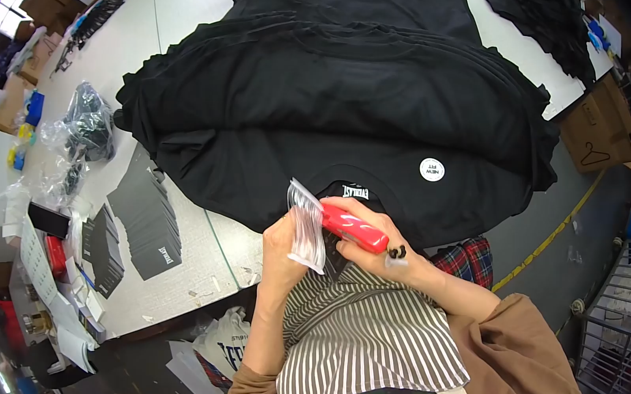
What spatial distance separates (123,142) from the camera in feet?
1.49

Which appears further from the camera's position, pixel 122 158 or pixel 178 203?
pixel 122 158

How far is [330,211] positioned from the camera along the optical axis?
29.8 cm

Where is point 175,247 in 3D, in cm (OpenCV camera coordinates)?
(-26.2, 9.3, 39.5)

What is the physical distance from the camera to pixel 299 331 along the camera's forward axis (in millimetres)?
480

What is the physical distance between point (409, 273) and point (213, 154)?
1.068ft

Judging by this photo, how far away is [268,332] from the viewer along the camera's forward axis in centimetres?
30.4

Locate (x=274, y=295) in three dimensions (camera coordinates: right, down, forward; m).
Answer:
(-0.053, 0.128, 0.295)

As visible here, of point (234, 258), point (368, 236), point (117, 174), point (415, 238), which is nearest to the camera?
point (368, 236)

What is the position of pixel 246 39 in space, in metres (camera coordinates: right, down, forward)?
(-0.104, -0.250, 0.312)

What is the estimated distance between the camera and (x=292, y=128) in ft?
1.18

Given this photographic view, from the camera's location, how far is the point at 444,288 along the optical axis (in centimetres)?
27.4

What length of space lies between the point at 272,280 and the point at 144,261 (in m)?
0.32

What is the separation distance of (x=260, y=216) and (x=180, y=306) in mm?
261

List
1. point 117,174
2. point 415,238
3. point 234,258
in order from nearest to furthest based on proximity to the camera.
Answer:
point 415,238 < point 234,258 < point 117,174

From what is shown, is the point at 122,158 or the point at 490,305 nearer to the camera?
the point at 490,305

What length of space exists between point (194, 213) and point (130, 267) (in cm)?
22.9

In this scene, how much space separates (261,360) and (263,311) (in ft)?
0.31

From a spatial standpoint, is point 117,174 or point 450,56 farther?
point 117,174

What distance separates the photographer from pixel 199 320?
1.14 meters

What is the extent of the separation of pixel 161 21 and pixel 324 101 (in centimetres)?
69.8

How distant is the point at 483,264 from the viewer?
585 mm

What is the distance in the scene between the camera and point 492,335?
22.3cm
